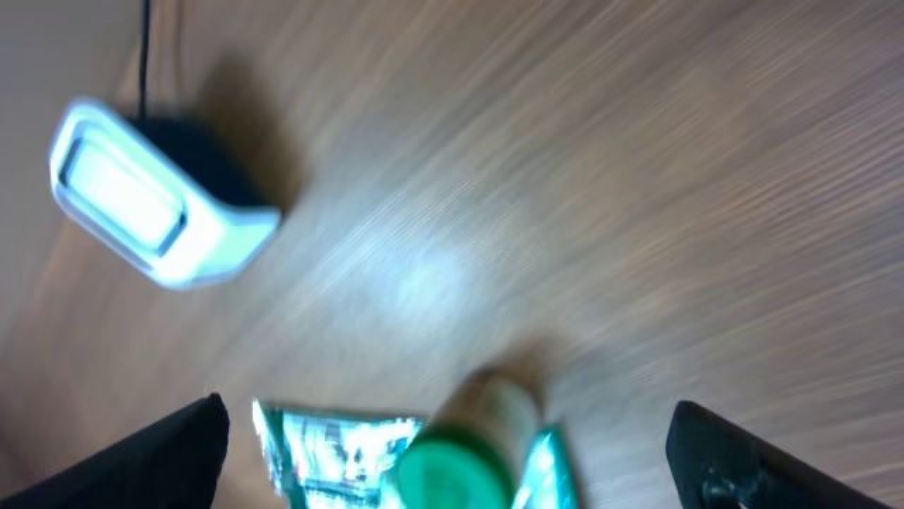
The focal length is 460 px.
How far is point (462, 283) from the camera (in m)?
0.301
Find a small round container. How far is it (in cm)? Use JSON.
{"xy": [466, 454], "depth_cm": 23.5}
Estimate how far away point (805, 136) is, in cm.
20.6
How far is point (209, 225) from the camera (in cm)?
29.9
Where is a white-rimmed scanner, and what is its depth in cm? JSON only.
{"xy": [149, 184], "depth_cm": 29.0}
